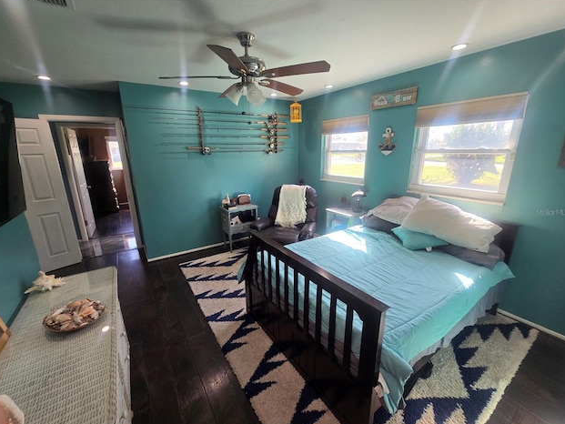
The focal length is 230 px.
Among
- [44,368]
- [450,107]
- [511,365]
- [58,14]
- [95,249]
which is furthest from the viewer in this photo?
[95,249]

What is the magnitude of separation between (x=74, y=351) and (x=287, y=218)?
280cm

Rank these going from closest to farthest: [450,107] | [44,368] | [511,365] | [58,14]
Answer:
[44,368]
[58,14]
[511,365]
[450,107]

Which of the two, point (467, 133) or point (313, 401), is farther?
point (467, 133)

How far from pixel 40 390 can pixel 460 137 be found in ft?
11.9

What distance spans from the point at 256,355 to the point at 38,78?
382 cm

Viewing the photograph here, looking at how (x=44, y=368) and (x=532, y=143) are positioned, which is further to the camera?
(x=532, y=143)

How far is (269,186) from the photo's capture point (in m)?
4.39

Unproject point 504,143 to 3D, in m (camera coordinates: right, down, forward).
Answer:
(2.07, -0.64, 2.21)

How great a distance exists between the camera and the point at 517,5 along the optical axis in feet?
4.89

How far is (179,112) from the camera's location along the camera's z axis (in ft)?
10.8

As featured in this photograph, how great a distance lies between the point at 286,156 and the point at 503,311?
3627 millimetres

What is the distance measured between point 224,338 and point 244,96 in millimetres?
3396

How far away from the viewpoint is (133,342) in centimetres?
203

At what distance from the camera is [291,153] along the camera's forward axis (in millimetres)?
4515

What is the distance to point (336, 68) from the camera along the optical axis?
2.60 metres

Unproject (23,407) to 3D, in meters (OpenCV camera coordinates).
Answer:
(-1.02, 0.77, 0.90)

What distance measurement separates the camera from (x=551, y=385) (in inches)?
64.3

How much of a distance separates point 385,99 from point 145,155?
10.6ft

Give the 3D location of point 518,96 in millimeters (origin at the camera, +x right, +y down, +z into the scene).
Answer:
(2011, -984, 2027)

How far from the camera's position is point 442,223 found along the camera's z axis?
2.21m

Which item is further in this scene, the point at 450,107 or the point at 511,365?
the point at 450,107

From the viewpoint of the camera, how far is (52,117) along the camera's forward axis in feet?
9.93
